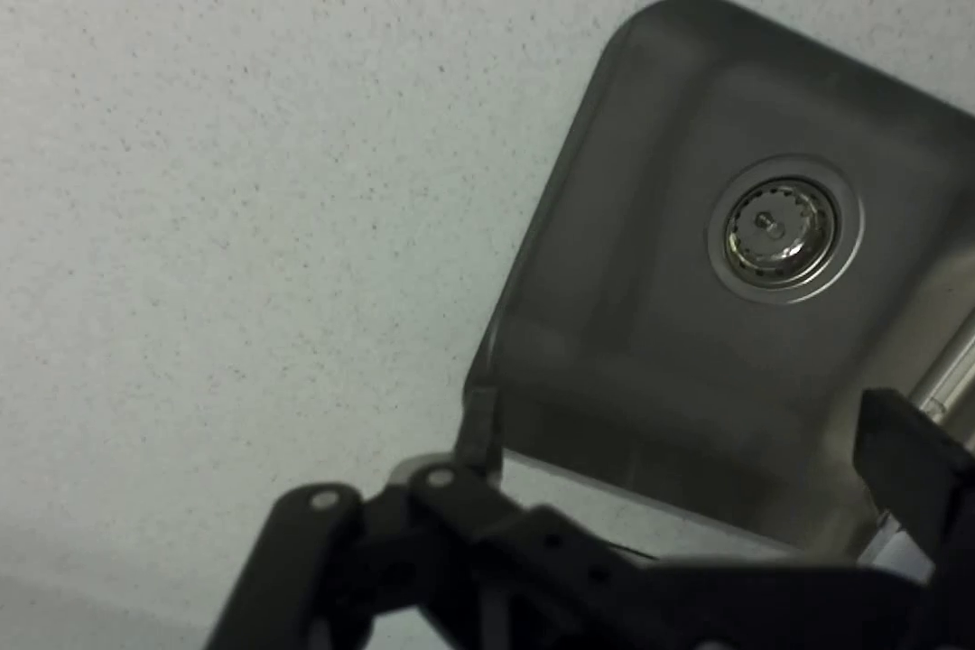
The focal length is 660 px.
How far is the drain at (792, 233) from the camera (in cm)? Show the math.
Real size ≈ 8.4 cm
Opposite edges: (725, 233), (834, 233)
Size in the image = 834 - 725 = 109 px
Distance from the camera = focal length × real size / size in the image = 660 × 8.4 / 109 = 50.9 cm
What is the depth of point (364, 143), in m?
0.32
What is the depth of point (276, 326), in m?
0.36
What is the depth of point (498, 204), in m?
0.33
